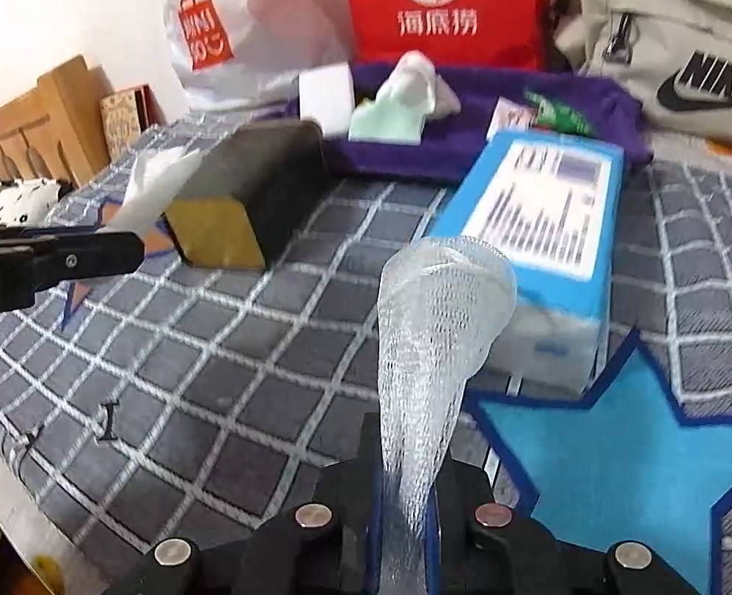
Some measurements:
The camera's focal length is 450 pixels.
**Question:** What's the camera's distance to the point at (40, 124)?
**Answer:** 0.901 m.

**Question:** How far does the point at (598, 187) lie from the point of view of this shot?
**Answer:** 0.219 m, roughly.

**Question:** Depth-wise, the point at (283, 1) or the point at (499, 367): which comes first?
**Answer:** the point at (499, 367)

